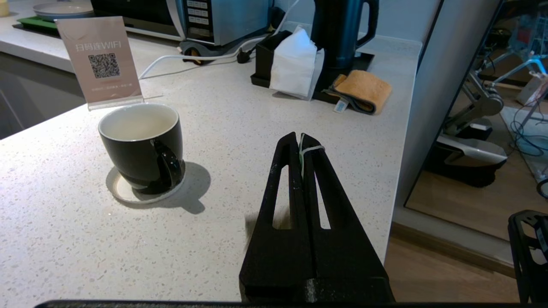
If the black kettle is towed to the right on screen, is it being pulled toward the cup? no
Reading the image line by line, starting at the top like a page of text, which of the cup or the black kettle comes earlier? the black kettle
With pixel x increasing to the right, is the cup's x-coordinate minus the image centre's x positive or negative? negative
